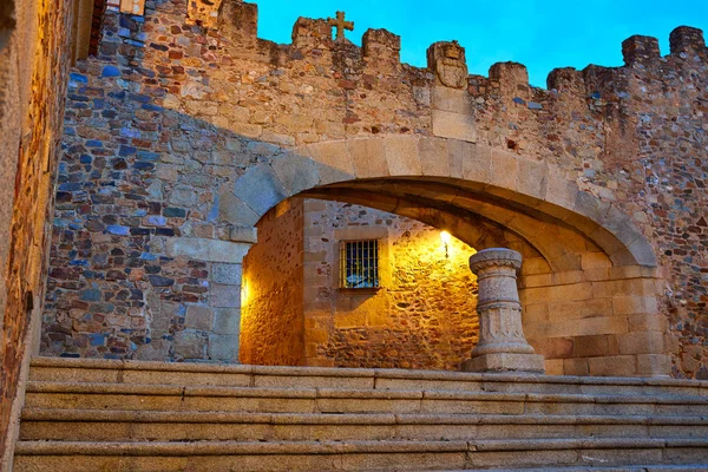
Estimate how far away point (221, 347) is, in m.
7.176
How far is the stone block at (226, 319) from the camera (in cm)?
726.2
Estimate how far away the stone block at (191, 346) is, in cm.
709.0
